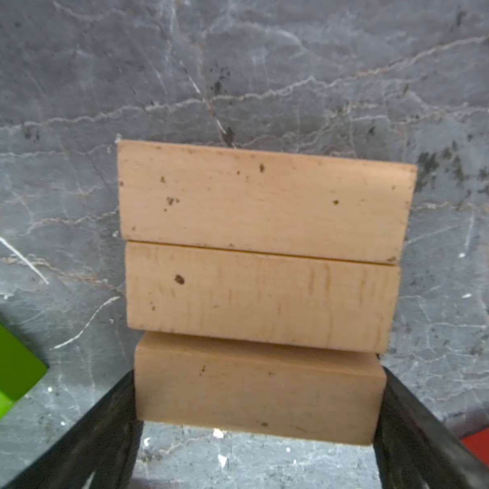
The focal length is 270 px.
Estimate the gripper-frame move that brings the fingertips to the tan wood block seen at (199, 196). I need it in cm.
I'd say 1.4 cm left, 6.4 cm up and 0.6 cm forward.
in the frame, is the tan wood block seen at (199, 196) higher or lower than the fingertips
In the frame, the tan wood block seen at (199, 196) appears higher than the fingertips.
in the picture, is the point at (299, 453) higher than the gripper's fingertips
No.
